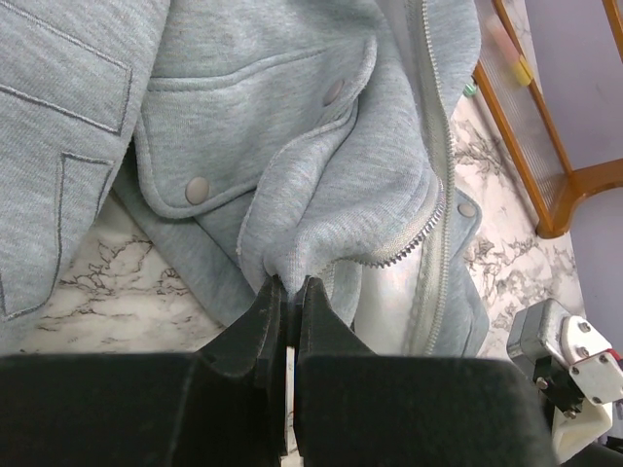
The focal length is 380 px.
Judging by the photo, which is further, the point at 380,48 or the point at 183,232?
the point at 183,232

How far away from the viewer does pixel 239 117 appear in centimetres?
18.5

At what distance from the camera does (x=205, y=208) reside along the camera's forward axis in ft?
0.63

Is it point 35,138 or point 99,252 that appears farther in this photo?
point 99,252

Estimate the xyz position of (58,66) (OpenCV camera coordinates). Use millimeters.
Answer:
(-73, -49, 108)

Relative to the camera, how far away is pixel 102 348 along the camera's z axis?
0.20m

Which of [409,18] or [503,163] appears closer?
[409,18]

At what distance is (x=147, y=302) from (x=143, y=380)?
7.79 inches

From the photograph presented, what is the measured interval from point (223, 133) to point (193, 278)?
8.3 centimetres

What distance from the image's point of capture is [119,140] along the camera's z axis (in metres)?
0.13

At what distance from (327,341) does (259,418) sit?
28 mm

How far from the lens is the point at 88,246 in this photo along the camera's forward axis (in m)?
0.20

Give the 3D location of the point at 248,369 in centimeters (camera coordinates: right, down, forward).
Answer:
(-1.1, 2.1, 6.2)

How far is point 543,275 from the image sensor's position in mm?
569

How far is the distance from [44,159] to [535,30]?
0.88 metres

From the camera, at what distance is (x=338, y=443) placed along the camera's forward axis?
3.0 centimetres

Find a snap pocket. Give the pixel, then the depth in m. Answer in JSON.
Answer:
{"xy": [199, 188], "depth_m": 0.187}

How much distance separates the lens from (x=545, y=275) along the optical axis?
0.57 metres
